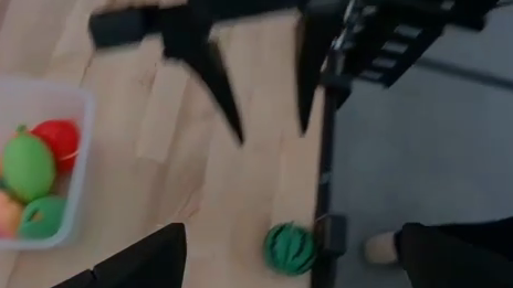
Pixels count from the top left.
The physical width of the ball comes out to 61 mm.
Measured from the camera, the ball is 405 mm away.
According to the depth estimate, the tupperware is 399 mm from the camera.
